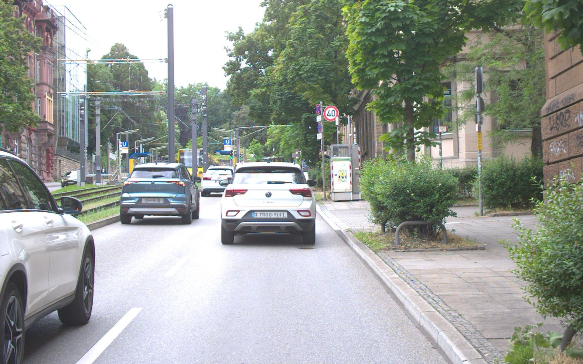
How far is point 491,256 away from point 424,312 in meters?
5.24

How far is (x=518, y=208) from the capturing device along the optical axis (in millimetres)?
24147

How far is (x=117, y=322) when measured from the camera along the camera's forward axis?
9949 millimetres

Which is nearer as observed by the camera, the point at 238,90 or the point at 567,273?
the point at 567,273

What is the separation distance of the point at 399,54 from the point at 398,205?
2435mm

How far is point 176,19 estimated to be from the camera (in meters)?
51.0

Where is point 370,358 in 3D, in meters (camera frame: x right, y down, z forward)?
(0.64, 1.41, 8.19)

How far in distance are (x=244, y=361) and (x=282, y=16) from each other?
3817 cm

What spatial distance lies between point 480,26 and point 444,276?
251 inches

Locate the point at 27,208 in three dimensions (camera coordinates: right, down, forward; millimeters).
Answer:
(-1999, 230, 7946)

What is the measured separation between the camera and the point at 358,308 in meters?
11.0

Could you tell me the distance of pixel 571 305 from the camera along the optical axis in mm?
6199

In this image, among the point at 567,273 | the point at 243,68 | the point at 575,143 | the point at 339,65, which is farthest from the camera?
the point at 243,68

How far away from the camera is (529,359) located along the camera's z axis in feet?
22.2

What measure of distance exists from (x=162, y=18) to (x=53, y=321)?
43.8 m

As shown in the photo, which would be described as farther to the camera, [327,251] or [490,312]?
[327,251]

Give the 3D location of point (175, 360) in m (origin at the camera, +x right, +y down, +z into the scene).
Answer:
(-0.88, 1.40, 8.05)

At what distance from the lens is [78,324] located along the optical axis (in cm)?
886

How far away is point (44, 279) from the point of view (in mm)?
7608

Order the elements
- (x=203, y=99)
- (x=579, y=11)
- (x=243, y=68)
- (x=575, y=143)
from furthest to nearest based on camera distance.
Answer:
(x=203, y=99) > (x=243, y=68) > (x=575, y=143) > (x=579, y=11)

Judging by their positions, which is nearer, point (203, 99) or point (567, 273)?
point (567, 273)

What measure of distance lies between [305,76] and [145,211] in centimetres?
1620

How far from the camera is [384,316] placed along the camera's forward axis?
34.0 ft
